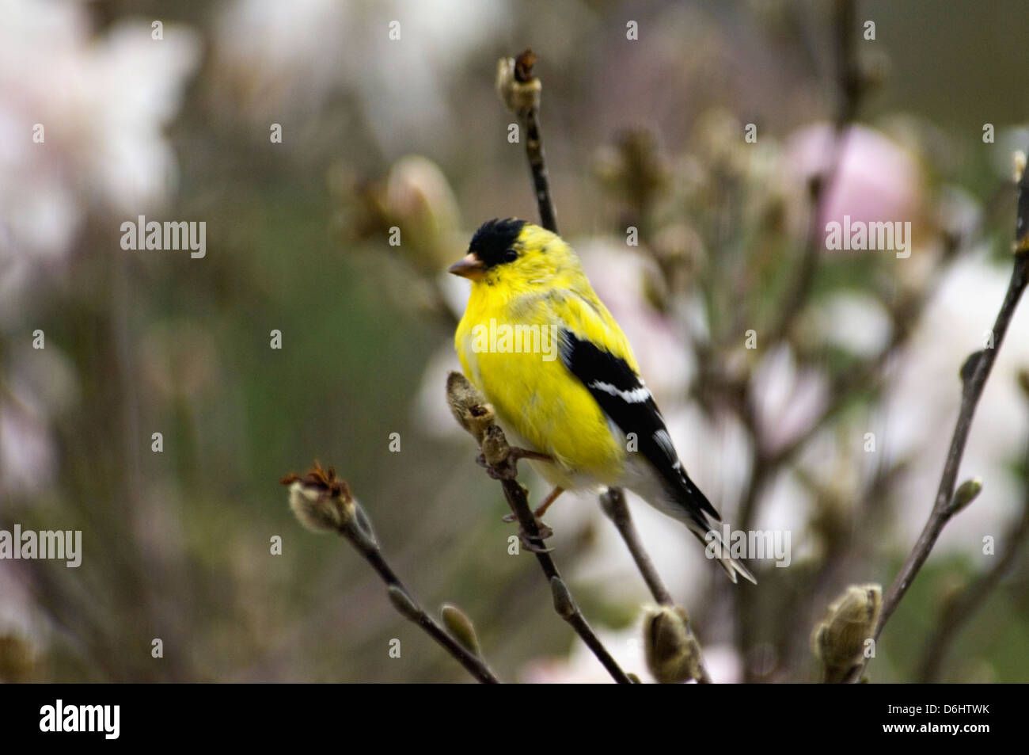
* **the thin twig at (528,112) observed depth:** 42.0 cm
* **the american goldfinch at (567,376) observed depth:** 52.6 cm
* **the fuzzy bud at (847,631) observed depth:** 38.8 cm
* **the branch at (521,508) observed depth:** 40.9 cm
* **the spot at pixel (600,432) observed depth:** 52.0 cm
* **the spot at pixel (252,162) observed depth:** 67.9 cm
